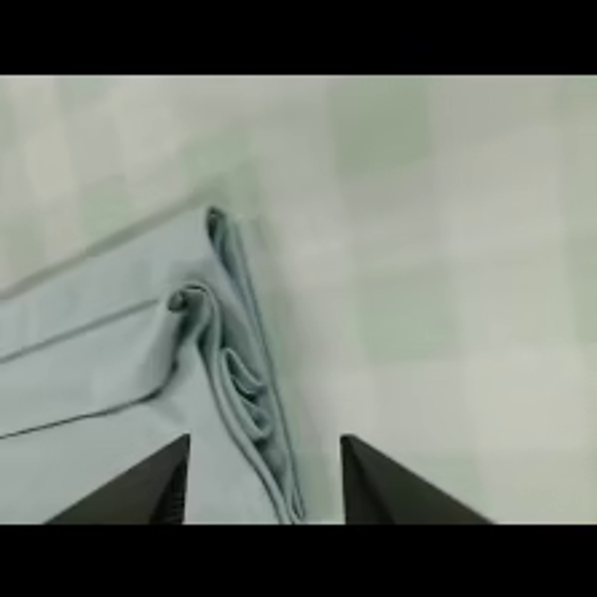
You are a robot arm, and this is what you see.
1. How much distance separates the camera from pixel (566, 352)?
about 223 millimeters
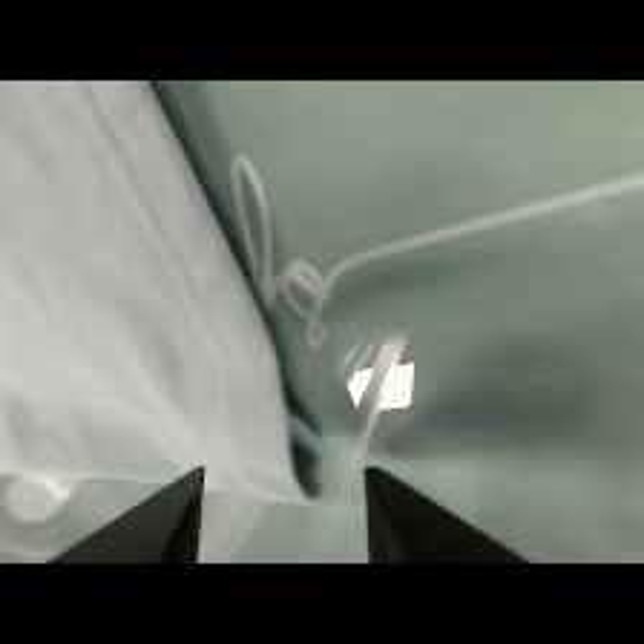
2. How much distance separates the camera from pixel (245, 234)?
about 162 millimeters
